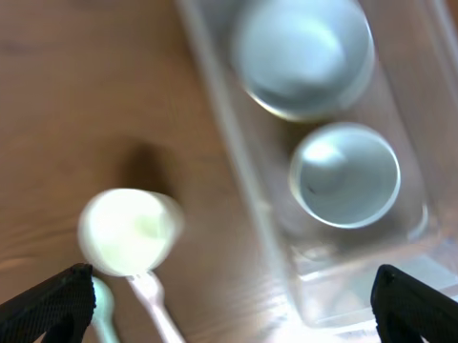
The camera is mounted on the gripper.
[request] Is the gripper's left side, from the camera's view, the side facing the fork @ 144,281?
(a) no
(b) yes
[reply] b
[request] Nudging the fork @ 144,281 sideways with fingers on its left side in the camera's view: away from the gripper or toward the gripper?
(a) toward the gripper
(b) away from the gripper
[reply] a
